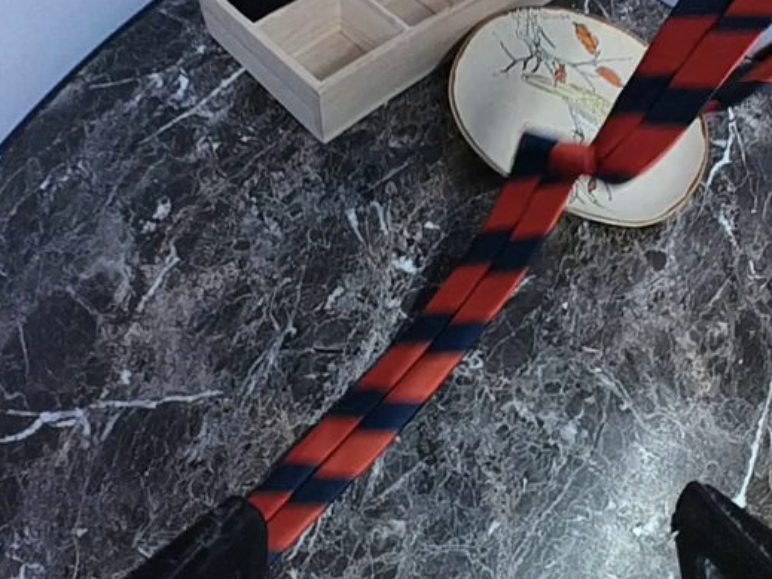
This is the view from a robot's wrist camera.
**Question:** State the lateral offset of the bird-painted plate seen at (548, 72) with respect to the gripper tips.
**Answer:** The side-to-side move that centers the gripper on the bird-painted plate is 6.3 centimetres to the right.

**Question:** How far is it, along the gripper's heading, from the fingertips to the bird-painted plate?
**Answer:** In the pointing direction, the distance still to close between the jaws and the bird-painted plate is 33.5 centimetres.

